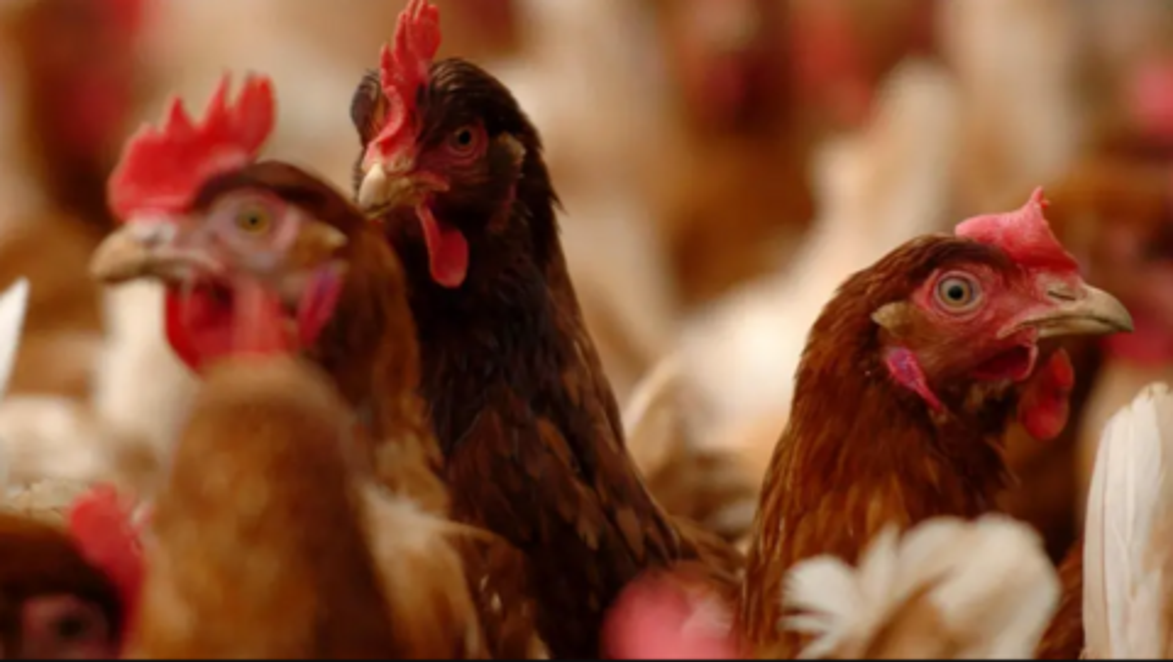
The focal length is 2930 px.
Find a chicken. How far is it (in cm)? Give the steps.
Location: (922, 394)
Endpoints: (741, 624), (1054, 238)
Size in the image = sqrt((1054 - 741)^2 + (624 - 238)^2) = 497 px
Physical size: about 15.5 cm
Depth = focal length * physical size / size in the image = 2930 * 15.5 / 497 = 91.4 cm
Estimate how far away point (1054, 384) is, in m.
0.96
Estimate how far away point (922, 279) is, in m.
0.91
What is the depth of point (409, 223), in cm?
91.9
